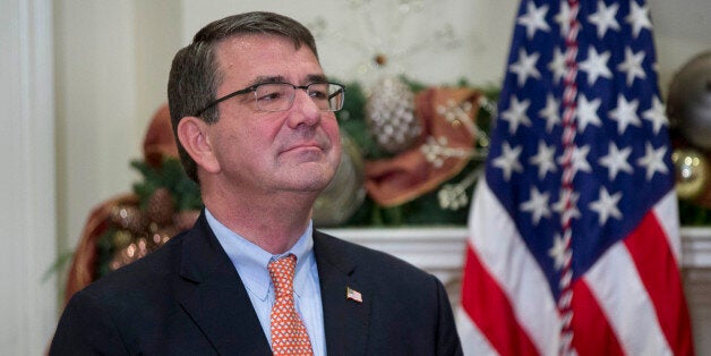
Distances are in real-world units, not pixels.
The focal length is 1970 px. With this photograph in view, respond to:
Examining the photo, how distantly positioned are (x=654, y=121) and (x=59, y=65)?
88.6 inches

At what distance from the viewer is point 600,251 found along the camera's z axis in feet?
21.3

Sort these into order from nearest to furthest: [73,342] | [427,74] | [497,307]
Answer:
1. [73,342]
2. [497,307]
3. [427,74]

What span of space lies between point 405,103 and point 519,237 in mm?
633

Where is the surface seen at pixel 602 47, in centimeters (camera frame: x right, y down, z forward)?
(83, -44, 662)

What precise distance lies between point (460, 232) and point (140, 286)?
3493mm

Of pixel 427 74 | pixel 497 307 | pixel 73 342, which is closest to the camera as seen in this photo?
pixel 73 342

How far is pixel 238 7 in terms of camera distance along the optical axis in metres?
7.55

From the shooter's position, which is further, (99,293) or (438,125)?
(438,125)

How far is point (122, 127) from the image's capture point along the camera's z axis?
769 cm

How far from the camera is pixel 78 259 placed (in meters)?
6.74

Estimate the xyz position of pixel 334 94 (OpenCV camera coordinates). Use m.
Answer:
(-0.04, -0.16, 3.78)

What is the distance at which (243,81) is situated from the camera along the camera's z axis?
3.60m

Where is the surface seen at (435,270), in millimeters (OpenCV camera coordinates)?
(286, 331, 7057)

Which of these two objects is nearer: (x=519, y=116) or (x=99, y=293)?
(x=99, y=293)

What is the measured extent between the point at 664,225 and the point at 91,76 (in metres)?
2.35

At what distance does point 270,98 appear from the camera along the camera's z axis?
3562 millimetres

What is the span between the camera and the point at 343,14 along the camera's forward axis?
300 inches

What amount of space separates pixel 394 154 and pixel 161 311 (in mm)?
3650

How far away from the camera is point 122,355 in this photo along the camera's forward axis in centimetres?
326

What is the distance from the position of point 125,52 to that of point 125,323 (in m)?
4.55

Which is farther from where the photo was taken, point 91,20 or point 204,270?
point 91,20

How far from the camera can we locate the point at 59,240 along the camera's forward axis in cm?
730
